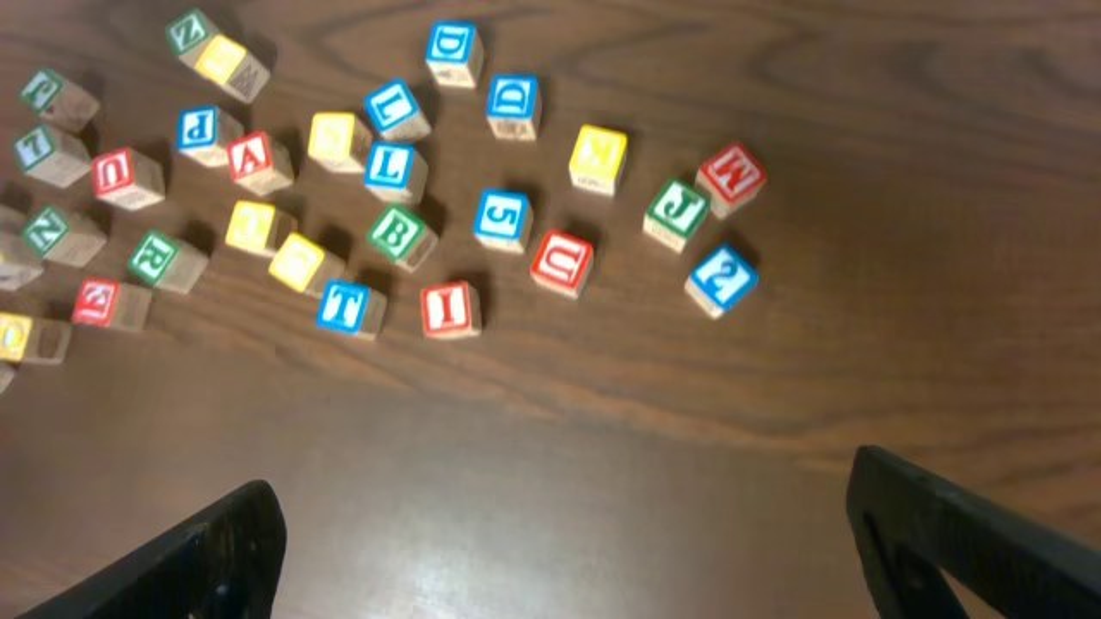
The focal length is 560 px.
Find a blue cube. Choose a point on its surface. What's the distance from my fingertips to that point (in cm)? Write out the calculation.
Where the fingertips would meet: pixel (543, 511), depth: about 9.5 cm
Blue cube: pixel (499, 217), depth: about 34.9 cm
Ahead = object depth - fingertip depth = 34.9 - 9.5 = 25.4 cm
Right of the fingertips: about -2.8 cm
Down from the fingertips: about -9.0 cm
Straight-line distance = sqrt(ahead^2 + right^2 + down^2) = sqrt(25.4^2 + (-2.8)^2 + (-9.0)^2) = 27.1 cm
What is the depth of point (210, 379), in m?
0.388
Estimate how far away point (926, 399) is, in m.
0.331
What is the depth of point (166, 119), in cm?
42.9
